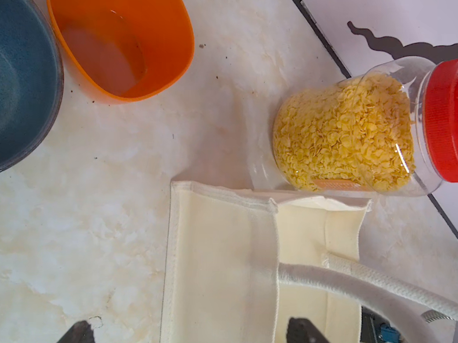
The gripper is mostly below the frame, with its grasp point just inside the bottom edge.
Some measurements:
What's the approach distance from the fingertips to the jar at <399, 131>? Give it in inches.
Roughly 8.4 inches ahead of the tips.
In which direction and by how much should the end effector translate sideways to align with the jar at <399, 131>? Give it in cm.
It's 20.9 centimetres right.
